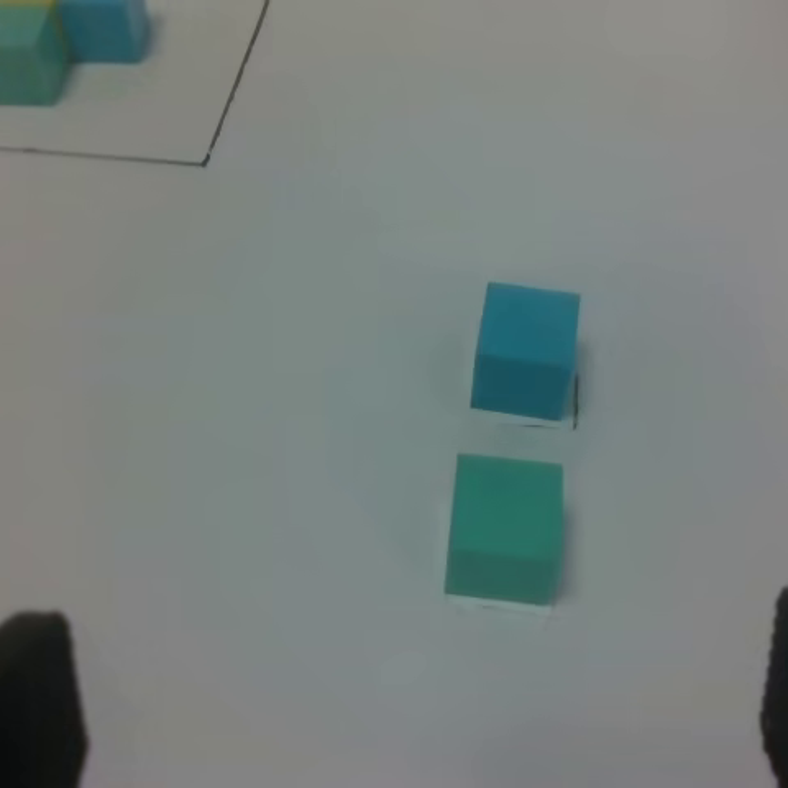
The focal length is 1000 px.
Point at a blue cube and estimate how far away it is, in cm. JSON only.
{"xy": [526, 347], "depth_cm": 41.2}
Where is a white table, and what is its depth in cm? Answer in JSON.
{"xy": [265, 412], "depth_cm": 43.9}
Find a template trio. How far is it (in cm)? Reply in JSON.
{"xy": [22, 58], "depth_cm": 54.7}
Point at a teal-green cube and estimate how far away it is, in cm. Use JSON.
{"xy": [508, 531], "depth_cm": 36.0}
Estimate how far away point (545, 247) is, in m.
0.50
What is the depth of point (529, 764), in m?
0.34
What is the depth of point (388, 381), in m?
0.45
